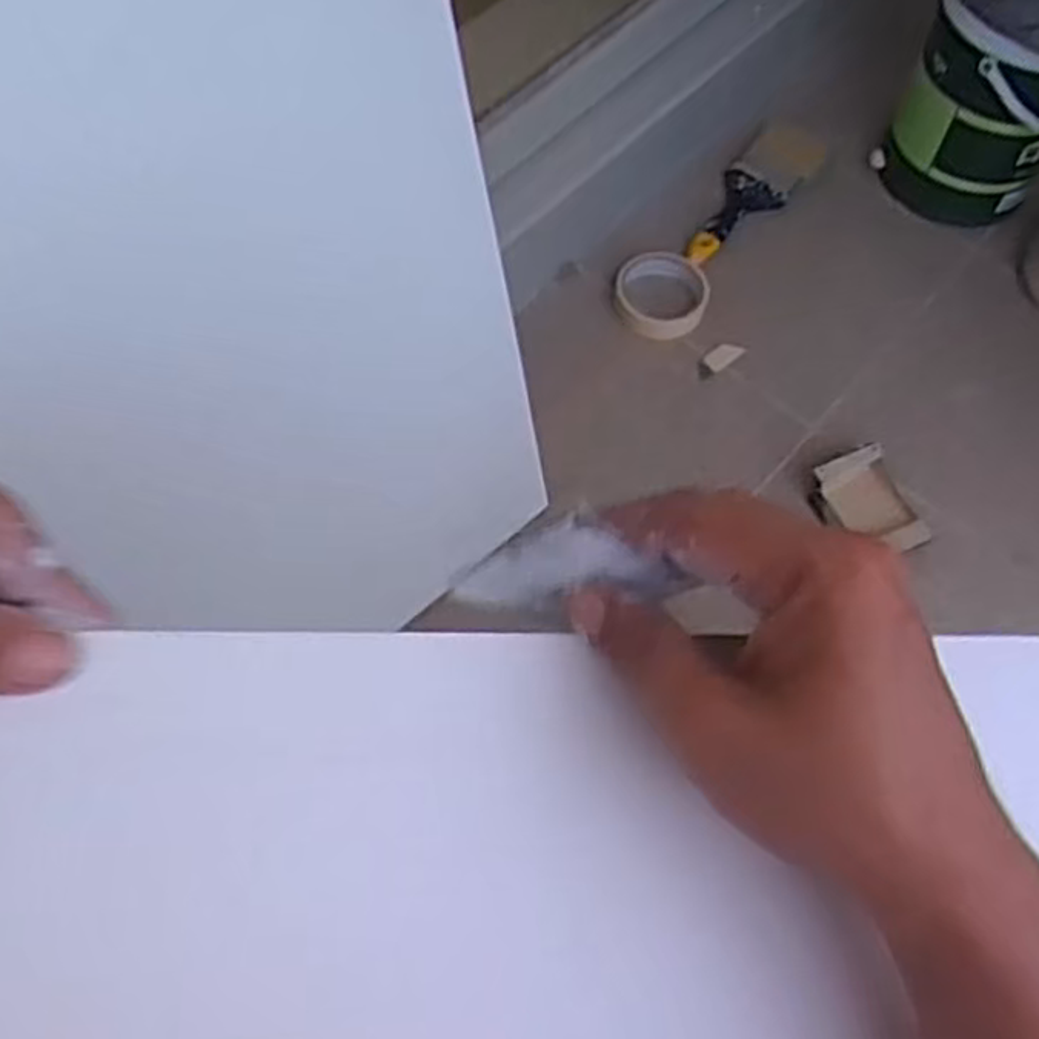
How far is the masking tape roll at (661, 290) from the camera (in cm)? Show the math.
Endpoints: (613, 293), (710, 293)
Actual span ~ 9.8 cm
Apparent span = 710 - 613 = 97 px
Focal length ~ 1020 px
Depth = focal length * actual span / apparent span = 1020 * 9.8 / 97 = 103.1 cm
